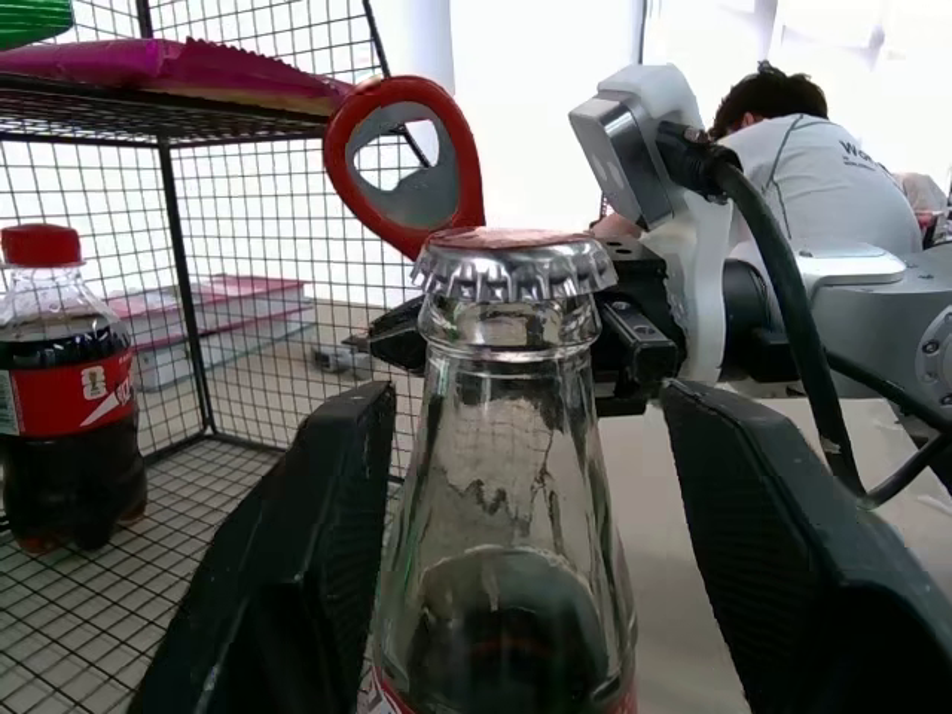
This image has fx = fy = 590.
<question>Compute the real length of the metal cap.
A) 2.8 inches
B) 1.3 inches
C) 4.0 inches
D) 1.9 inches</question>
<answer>B</answer>
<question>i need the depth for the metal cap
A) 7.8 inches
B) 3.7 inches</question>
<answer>B</answer>
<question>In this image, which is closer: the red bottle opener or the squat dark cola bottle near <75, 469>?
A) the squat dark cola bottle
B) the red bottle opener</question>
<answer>B</answer>
